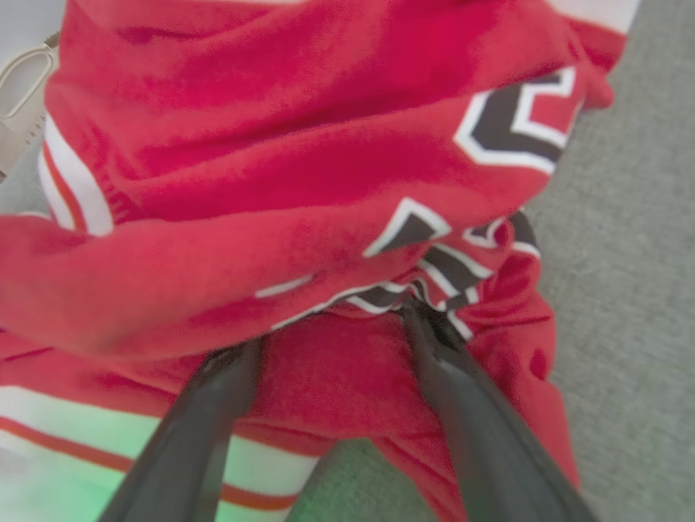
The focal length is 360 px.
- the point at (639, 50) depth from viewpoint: 12.7 cm.
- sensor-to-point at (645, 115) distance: 11.9 cm.
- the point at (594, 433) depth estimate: 9.5 cm.
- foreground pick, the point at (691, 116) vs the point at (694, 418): The point at (694, 418).
